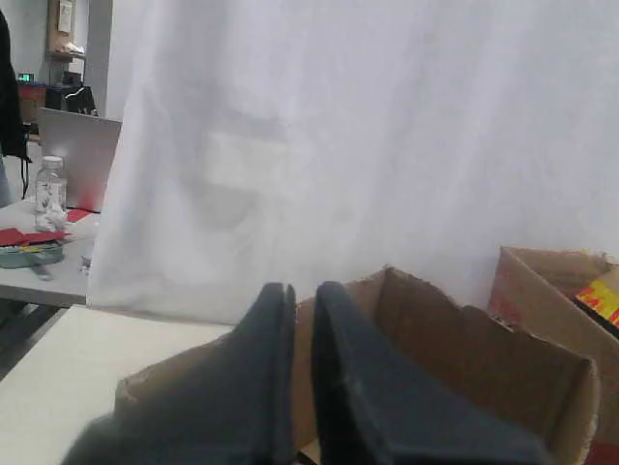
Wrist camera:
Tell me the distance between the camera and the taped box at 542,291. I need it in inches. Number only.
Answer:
21.7
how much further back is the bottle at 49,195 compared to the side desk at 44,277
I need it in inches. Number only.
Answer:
10.9
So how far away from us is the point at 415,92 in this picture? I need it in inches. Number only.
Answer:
25.1
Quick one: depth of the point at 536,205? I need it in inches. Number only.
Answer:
26.9
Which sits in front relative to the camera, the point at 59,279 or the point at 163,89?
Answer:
point at 163,89
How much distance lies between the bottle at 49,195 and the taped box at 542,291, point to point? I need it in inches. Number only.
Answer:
40.7
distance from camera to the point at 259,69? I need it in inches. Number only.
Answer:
24.6
